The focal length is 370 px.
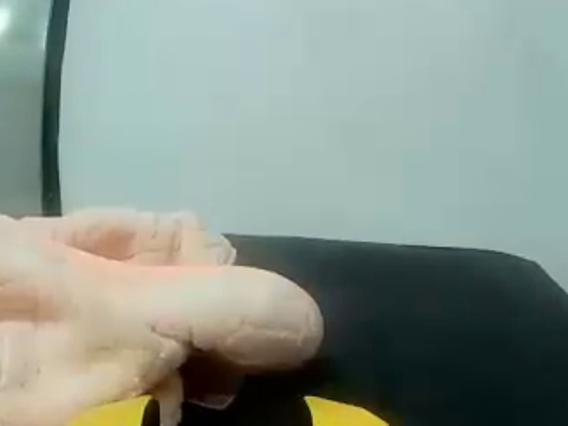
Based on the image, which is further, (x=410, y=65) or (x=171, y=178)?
(x=171, y=178)

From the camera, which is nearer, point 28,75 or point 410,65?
point 410,65

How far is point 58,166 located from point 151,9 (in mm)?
609

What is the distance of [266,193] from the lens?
27.81 inches

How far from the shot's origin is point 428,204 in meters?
0.569

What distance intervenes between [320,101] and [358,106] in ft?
0.234

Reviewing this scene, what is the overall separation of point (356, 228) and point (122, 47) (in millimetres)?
769

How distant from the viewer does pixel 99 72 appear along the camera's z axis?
0.914m

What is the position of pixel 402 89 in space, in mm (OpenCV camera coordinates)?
(199, -203, 564)

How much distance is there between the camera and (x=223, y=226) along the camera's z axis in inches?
30.06

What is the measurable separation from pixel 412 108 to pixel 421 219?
0.594 ft

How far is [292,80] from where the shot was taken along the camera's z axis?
0.653 meters

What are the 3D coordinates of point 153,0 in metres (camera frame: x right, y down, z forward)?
(-0.316, -0.557, 0.793)

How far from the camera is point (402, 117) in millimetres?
571

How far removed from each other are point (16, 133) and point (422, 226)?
3.907 feet

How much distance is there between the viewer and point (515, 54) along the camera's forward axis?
0.460 m

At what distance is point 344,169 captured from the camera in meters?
0.629

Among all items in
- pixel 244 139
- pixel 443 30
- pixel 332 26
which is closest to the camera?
pixel 443 30

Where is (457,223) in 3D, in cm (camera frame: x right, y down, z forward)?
(28.3, 1.4, 54.8)

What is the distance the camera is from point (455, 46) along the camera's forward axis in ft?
1.663

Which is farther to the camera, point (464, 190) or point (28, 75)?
point (28, 75)

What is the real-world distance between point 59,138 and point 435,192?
1110 millimetres

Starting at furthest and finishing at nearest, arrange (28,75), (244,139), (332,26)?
(28,75), (244,139), (332,26)
